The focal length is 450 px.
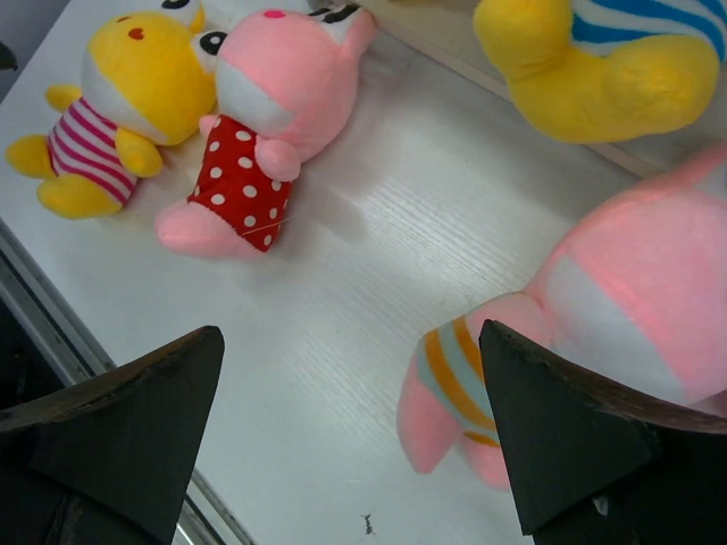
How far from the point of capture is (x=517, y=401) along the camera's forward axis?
0.11m

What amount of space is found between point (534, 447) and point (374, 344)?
208mm

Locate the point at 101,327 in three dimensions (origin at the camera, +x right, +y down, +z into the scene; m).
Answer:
(-0.232, 0.046, 0.392)

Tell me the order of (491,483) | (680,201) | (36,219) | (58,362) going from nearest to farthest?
(680,201), (491,483), (58,362), (36,219)

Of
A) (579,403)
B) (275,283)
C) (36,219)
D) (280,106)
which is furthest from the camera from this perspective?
(36,219)

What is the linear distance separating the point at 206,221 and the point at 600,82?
0.711 feet

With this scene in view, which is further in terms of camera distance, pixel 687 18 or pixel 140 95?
pixel 140 95

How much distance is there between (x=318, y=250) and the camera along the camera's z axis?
1.091 feet

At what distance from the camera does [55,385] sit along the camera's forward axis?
391 mm

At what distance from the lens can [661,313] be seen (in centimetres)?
16.5

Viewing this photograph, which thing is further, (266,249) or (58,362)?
(58,362)

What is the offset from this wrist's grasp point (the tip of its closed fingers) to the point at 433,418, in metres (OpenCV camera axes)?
(0.038, 0.049, 0.065)

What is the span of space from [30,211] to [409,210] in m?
0.39

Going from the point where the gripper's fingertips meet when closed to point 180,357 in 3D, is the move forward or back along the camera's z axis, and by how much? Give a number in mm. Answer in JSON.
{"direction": "back", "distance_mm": 34}

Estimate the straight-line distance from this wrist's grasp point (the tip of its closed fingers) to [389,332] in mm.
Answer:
159

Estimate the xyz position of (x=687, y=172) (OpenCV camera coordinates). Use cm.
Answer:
(13.2, -4.3, 18.2)

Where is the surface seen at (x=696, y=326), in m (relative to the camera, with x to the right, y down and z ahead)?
(0.122, 0.019, 0.164)

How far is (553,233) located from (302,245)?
0.17 m

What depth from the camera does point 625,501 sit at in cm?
6.7

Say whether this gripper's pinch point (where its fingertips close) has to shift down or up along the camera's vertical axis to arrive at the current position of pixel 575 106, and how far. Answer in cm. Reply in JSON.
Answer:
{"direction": "up", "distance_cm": 8.6}

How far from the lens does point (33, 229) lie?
1.445ft

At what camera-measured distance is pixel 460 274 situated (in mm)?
296

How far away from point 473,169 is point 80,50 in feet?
1.41

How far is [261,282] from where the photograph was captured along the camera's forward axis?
1.130 feet

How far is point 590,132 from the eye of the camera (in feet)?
0.59

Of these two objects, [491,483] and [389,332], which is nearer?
[491,483]

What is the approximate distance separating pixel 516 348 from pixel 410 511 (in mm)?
213
